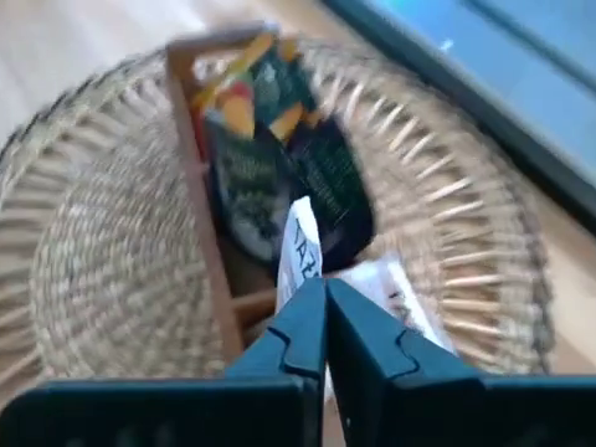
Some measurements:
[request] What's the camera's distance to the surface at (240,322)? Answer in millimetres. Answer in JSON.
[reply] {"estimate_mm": 186}
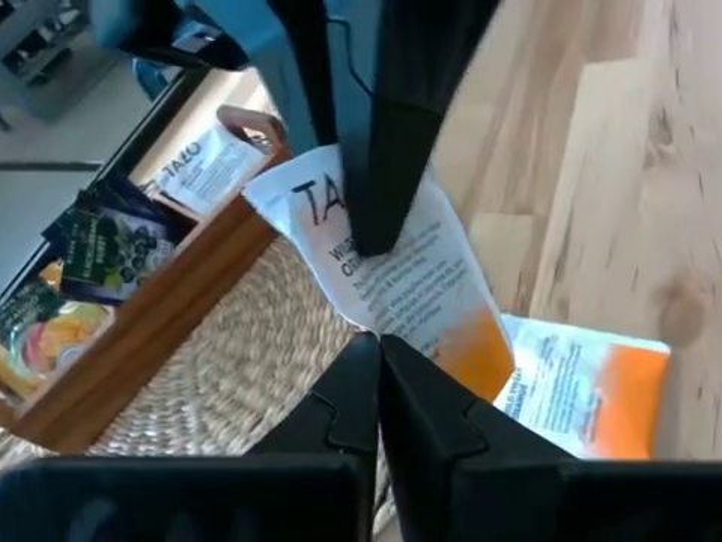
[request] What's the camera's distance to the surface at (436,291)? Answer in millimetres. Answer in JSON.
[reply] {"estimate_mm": 124}
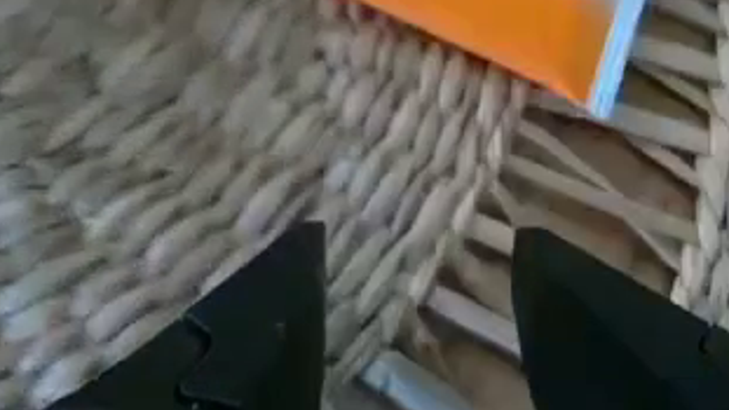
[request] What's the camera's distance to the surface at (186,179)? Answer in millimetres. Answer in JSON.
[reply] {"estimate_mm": 116}
